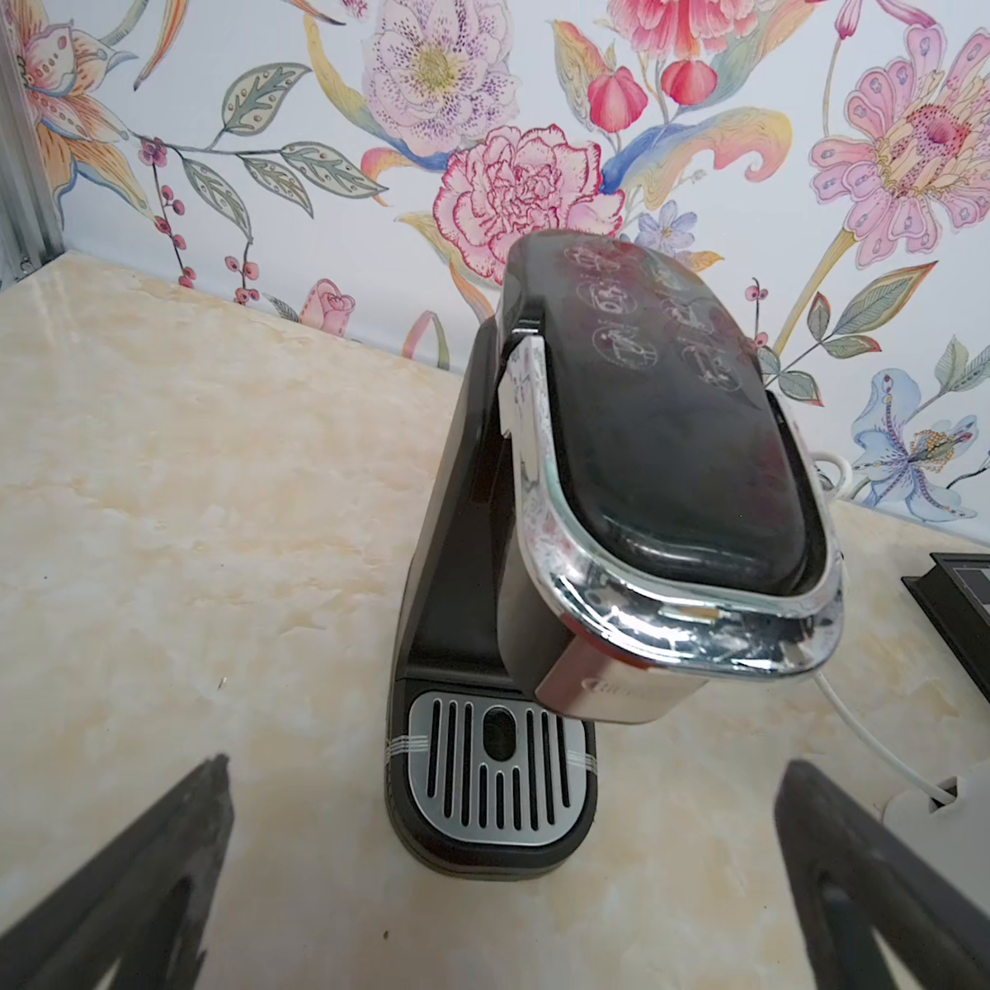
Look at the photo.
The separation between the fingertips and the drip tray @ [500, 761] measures 22.2 centimetres.
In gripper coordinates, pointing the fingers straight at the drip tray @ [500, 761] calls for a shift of 0.3 centimetres left and 17.2 centimetres down.
